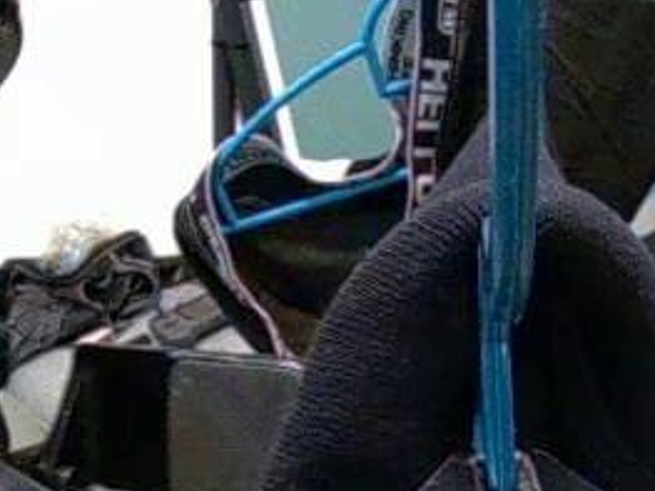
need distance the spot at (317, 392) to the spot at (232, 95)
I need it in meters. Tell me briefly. ~0.731 m
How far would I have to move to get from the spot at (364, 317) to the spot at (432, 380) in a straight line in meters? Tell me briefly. Approximately 0.010 m.
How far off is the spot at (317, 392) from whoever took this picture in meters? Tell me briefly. That's 0.116 m.
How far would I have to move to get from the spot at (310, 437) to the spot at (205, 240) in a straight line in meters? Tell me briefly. 0.499 m
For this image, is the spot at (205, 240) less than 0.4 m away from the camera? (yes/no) no
